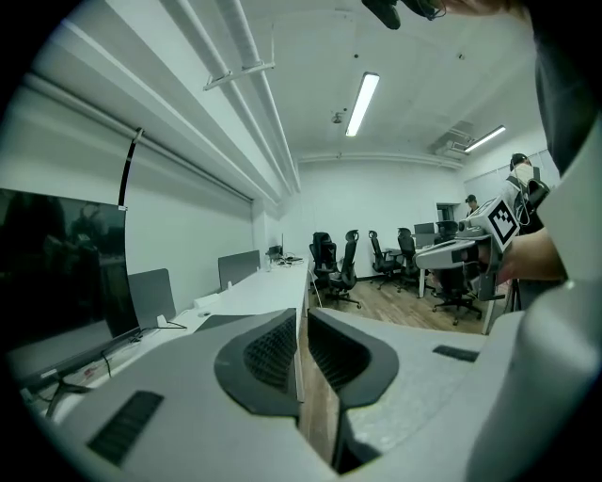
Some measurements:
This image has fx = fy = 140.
**Question:** For my depth test, please say which of the surface at (x=308, y=170) and the mat at (x=219, y=320) is the farther object.
**Answer:** the surface at (x=308, y=170)

**Question:** Which is nearer in depth, the surface at (x=350, y=139) or the surface at (x=220, y=252)?
**Answer:** the surface at (x=220, y=252)

**Question:** Say which is more distant from the camera: the surface at (x=198, y=228) or the surface at (x=332, y=213).
**Answer:** the surface at (x=332, y=213)

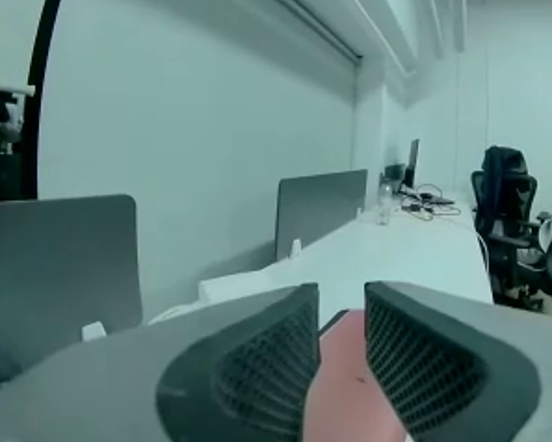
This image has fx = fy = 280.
**Question:** For my depth test, please say which of the mat at (x=350, y=409) and the surface at (x=110, y=164) is the farther object.
**Answer:** the surface at (x=110, y=164)

**Question:** Which is nearer in depth, the surface at (x=311, y=129) or the surface at (x=467, y=259)?
**Answer:** the surface at (x=467, y=259)

**Question:** Say which is more distant from the camera: the surface at (x=493, y=108) or the surface at (x=108, y=288).
**Answer:** the surface at (x=493, y=108)

